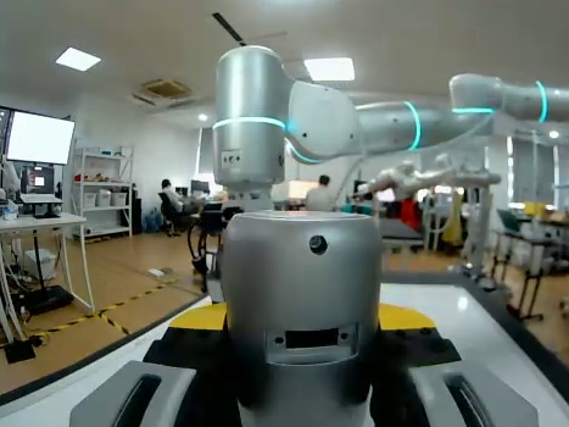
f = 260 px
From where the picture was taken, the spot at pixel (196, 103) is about 4.3 m away.
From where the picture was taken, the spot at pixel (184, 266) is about 3.0 m away.
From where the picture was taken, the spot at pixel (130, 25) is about 1.8 m away.
